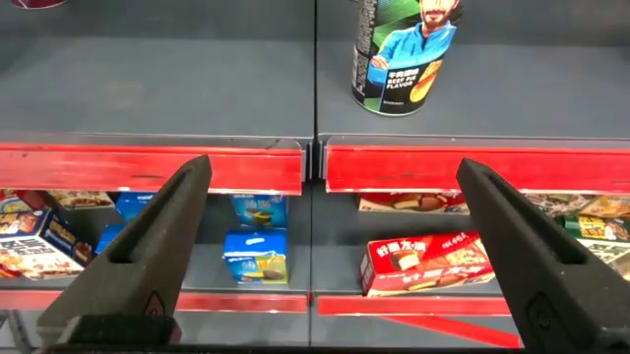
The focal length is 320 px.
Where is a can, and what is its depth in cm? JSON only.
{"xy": [408, 28], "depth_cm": 22.1}
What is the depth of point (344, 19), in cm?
36.7
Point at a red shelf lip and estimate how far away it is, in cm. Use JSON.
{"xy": [42, 166], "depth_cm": 25.6}
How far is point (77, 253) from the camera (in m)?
0.55
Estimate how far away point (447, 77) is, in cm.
31.0
